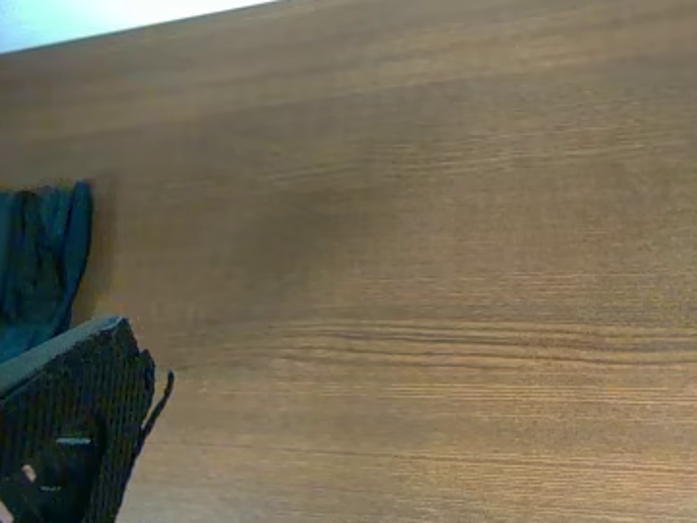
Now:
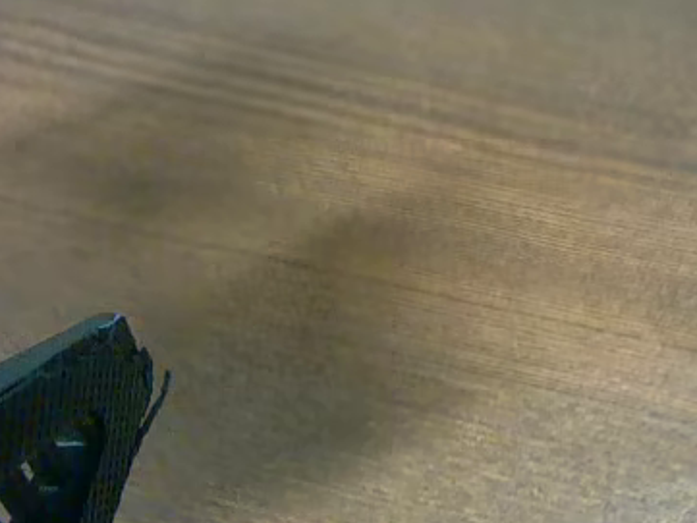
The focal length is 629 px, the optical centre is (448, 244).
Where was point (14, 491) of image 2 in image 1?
on the gripper
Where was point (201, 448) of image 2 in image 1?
out of view
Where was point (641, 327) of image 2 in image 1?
out of view
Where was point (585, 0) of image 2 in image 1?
[636, 215]
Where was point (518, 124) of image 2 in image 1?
[610, 337]
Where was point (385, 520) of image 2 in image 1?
out of view
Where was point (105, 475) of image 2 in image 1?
on the gripper
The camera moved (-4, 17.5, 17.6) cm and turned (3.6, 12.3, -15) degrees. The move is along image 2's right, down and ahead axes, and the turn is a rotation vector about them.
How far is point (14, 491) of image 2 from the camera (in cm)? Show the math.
In image 1: it moves with the camera, so can't triangulate
Depth ~ 8.0 cm
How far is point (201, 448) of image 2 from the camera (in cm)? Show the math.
In image 1: out of view, so can't triangulate
Depth ~ 22.2 cm
